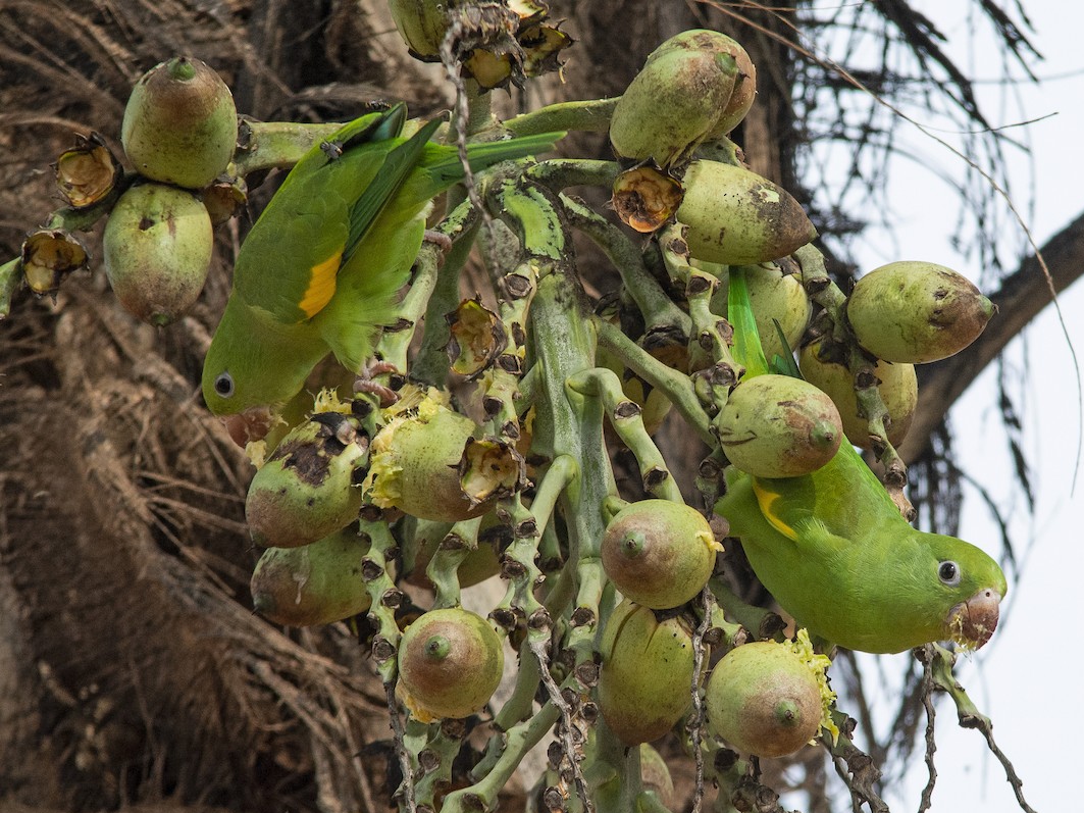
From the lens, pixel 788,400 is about 68.5 cm away.
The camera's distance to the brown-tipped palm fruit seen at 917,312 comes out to 74.9 cm.
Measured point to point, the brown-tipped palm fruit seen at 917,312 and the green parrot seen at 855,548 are 9.7 cm apart.
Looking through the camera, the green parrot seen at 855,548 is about 72.9 cm away.
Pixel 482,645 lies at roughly 69.4 cm from the camera.
